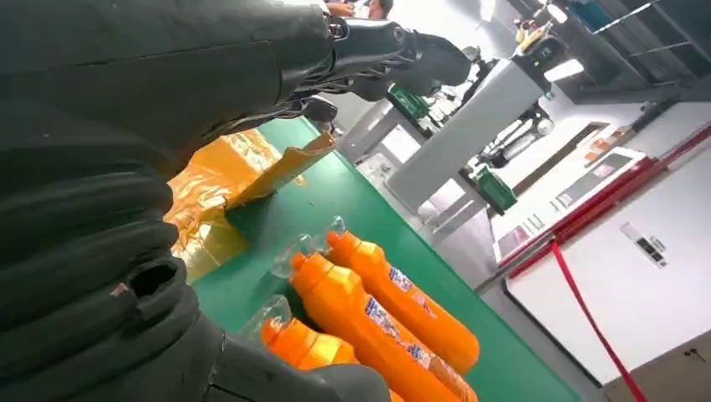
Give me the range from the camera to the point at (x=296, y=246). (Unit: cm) 46.1 cm
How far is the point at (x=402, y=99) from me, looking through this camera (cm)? 254.1 cm
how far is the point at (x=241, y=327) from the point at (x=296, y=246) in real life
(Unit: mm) 127 mm
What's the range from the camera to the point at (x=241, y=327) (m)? 0.361 m
